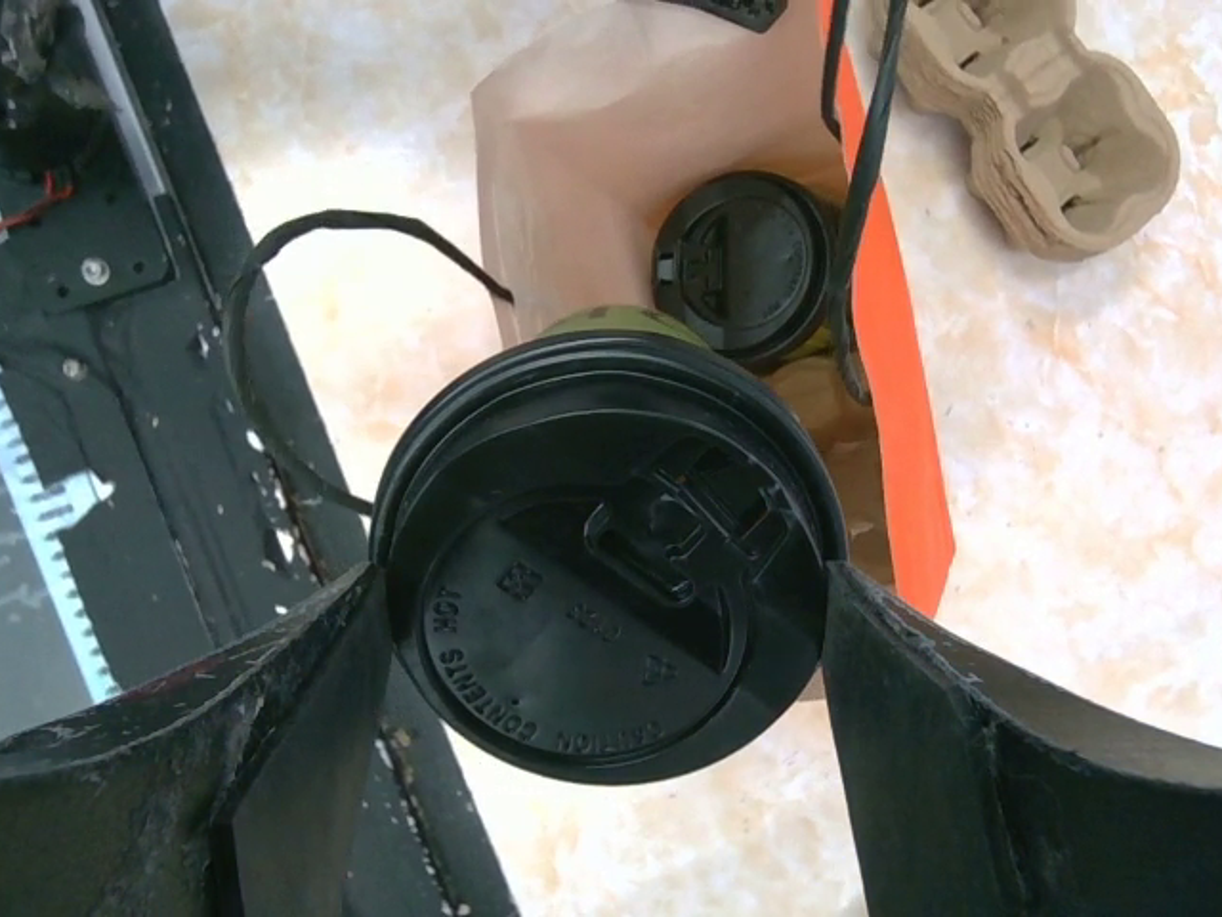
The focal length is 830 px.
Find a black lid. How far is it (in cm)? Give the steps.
Pixel: (611, 530)
Opposite edges: (558, 339), (667, 777)
Apparent size = sqrt((667 - 558)**2 + (777 - 339)**2) = 451 px
True size ~ 8.0 cm
Depth = focal length * true size / apparent size = 830 * 8.0 / 451 = 14.7 cm
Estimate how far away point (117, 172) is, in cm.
44.6
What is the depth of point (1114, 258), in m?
0.56
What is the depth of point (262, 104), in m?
0.47
